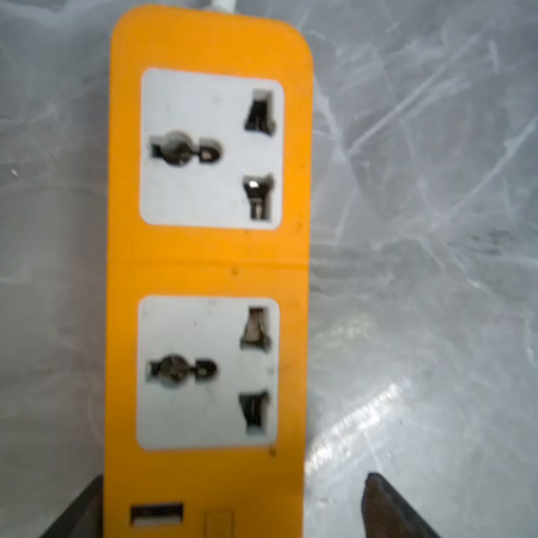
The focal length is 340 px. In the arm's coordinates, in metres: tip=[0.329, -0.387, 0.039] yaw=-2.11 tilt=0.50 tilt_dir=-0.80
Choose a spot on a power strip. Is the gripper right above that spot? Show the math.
Power strip: at (212, 76)
Going straight down, the gripper lands at: (241, 492)
Error right in the picture ≈ -0.008 m
Error up in the picture ≈ 0.100 m
Picture right, in the arm's axes = (cos(yaw), sin(yaw)) = (cos(-2.11), sin(-2.11)) = (-0.513, -0.858)
Picture up, in the arm's axes = (-sin(yaw), cos(yaw)) = (0.858, -0.513)
Move = error right × picture right + error up × picture up = -0.008 × (-0.513, -0.858) + 0.100 × (0.858, -0.513) = (0.090, -0.044) m
Target = tip + move = (0.329, -0.387) + (0.090, -0.044) = (0.419, -0.431) m
Distance to move = √(0.090² + (-0.044)²) = 0.100 m
Lined up (within 0.02 m)? 0.100 ≥ 0.02, so no
